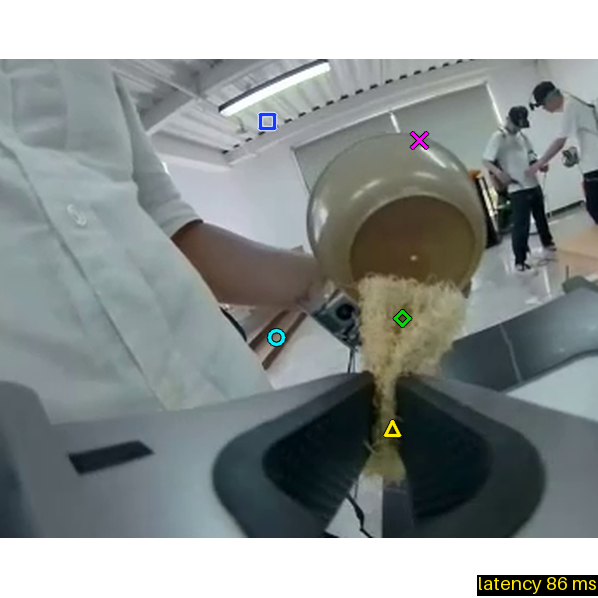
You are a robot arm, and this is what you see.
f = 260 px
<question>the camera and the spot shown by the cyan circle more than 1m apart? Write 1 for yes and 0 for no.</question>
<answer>1</answer>
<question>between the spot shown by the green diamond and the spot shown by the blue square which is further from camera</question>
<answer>the spot shown by the blue square</answer>
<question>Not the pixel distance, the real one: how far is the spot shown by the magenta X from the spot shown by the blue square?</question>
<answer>4.33m</answer>
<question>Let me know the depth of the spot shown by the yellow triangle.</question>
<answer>0.11m</answer>
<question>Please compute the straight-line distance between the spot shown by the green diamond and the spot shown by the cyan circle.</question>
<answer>3.23m</answer>
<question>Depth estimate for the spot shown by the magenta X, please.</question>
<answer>0.11m</answer>
